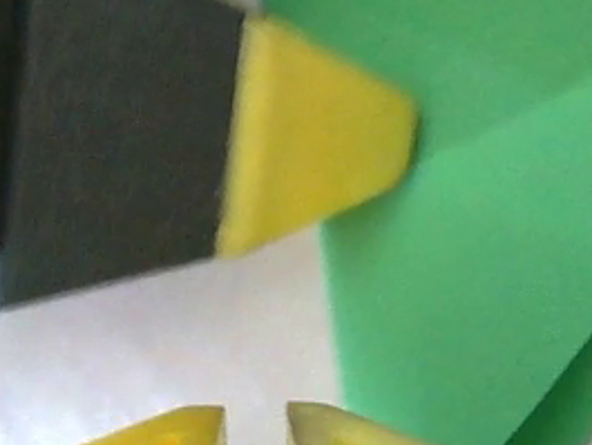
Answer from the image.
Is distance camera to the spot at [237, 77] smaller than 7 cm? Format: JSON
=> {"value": false}
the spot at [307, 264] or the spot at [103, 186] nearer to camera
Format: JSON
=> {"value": "spot at [103, 186]"}
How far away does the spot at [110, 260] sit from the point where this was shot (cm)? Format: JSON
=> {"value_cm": 12.8}
